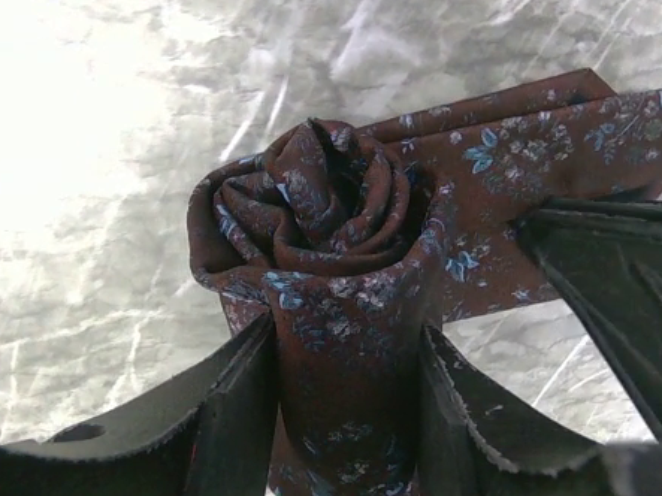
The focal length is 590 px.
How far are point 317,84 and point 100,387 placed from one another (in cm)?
11.7

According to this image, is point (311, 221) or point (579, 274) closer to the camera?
point (311, 221)

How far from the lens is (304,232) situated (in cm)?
13.1

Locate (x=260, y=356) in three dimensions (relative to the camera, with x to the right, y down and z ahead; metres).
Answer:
(-0.014, 0.022, 0.117)

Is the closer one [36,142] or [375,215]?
[375,215]

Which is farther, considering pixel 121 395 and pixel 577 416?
pixel 577 416

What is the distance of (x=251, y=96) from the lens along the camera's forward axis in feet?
0.525

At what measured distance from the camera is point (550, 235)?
16.8cm

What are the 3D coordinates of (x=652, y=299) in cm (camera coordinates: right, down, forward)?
(8.6, 1.4, 15.1)

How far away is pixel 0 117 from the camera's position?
150 millimetres

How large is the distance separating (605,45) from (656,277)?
2.95 inches

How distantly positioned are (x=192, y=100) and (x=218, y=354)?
0.248 feet

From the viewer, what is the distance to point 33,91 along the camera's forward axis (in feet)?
0.488

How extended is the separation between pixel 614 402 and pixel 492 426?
0.205m

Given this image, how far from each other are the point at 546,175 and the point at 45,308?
15.4 cm

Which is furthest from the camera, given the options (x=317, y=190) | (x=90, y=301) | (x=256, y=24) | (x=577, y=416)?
(x=577, y=416)

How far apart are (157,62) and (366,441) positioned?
0.106 metres

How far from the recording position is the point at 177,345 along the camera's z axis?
0.189 metres

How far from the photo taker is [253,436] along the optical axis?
0.111 metres

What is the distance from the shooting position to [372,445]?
0.422ft

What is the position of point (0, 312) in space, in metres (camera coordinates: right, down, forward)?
(-0.094, 0.019, 0.172)

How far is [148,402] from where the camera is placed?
91 mm

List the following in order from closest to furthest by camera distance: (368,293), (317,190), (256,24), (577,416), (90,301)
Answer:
(368,293)
(317,190)
(256,24)
(90,301)
(577,416)
